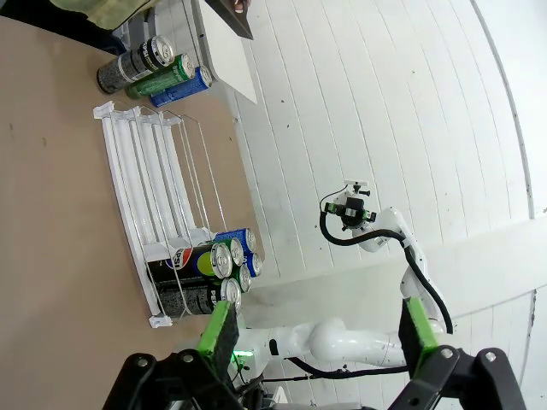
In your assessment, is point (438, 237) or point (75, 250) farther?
point (438, 237)

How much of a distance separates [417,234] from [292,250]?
85.8cm

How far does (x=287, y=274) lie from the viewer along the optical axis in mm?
2143

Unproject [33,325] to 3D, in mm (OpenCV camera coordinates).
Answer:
(-288, 123, 266)

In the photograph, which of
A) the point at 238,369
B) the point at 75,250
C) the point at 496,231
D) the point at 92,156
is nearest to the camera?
the point at 75,250

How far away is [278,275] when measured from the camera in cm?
216.2

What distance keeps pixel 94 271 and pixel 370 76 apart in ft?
6.280

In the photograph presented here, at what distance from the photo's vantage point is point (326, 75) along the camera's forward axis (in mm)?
1837

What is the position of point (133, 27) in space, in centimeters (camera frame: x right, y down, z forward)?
(-108.3, -143.6, 181.0)

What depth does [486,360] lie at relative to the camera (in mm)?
82

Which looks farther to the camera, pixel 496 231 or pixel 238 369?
pixel 496 231

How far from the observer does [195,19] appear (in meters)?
1.036

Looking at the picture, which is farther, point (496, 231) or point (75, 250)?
point (496, 231)

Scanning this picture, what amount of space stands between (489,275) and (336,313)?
1141 mm

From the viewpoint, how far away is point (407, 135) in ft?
5.944

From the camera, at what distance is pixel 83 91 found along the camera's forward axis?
40.2cm

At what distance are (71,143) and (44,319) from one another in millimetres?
251

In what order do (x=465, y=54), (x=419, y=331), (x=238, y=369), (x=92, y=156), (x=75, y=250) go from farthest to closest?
(x=465, y=54) → (x=238, y=369) → (x=92, y=156) → (x=75, y=250) → (x=419, y=331)

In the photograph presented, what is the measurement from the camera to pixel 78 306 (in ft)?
1.126

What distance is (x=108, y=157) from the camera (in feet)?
1.484

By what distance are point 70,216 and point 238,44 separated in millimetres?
1461

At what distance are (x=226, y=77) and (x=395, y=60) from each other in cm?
120.3

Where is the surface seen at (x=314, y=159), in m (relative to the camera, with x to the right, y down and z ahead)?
(0.227, -0.397, 1.966)
